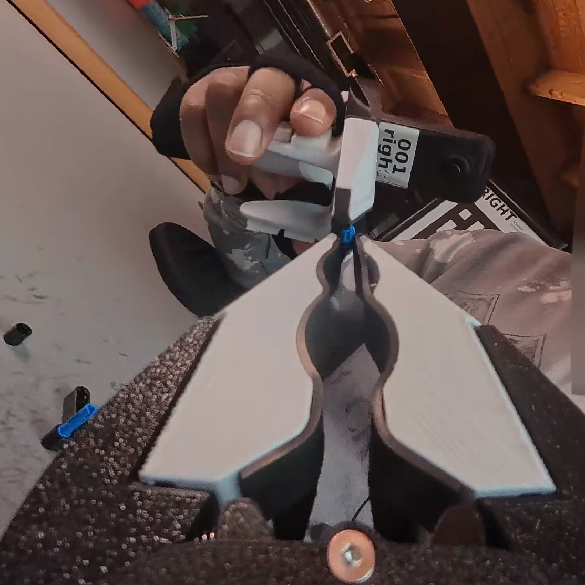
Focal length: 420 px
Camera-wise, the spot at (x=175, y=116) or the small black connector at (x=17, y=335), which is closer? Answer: The small black connector at (x=17, y=335) is nearer the lens.
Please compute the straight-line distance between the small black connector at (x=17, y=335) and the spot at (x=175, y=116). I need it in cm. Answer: Best guess: 13.4 cm.
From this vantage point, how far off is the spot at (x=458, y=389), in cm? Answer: Looks like 7.6 cm.
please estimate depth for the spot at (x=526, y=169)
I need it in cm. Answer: I'd say 437.3 cm.
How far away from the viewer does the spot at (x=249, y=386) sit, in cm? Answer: That's 8.2 cm.
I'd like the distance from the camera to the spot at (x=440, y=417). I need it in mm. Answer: About 72 mm from the camera.
